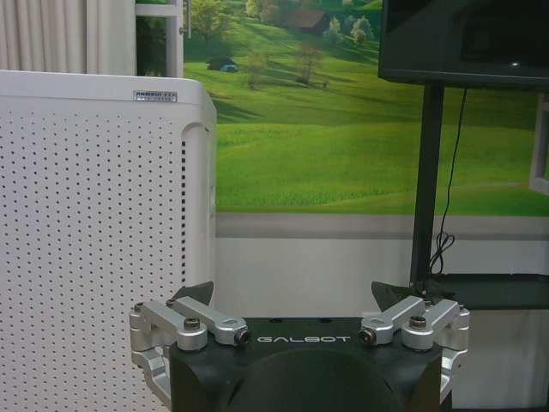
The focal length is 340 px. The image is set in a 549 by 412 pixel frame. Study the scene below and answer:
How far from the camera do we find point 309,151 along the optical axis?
1.098m

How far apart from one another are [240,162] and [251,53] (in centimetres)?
34.1

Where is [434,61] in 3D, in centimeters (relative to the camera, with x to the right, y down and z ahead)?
(39.0, -36.9, 82.9)

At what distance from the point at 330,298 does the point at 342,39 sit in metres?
0.846

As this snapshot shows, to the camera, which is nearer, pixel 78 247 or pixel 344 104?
pixel 78 247

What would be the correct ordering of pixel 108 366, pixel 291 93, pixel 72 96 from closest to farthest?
pixel 72 96 → pixel 108 366 → pixel 291 93

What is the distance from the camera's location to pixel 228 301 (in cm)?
114.5

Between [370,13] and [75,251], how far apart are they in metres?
1.059

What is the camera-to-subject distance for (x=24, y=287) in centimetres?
57.3

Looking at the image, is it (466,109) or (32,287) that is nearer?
(32,287)

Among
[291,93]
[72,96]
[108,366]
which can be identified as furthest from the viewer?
[291,93]

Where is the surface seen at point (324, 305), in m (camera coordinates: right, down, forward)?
(0.166, 0.324, 1.164)

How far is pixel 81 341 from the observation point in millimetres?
590

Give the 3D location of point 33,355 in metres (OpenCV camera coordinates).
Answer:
(-0.426, 0.254, 0.588)

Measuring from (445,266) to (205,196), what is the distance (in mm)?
923

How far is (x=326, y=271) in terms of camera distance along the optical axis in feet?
3.770

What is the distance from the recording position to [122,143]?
55.6 centimetres

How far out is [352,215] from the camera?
113.0 centimetres

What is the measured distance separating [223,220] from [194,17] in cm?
63.5

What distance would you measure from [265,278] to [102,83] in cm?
77.9

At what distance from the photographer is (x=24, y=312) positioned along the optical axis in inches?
22.77

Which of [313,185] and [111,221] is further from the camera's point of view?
[313,185]

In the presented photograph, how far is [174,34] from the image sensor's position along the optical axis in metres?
1.036
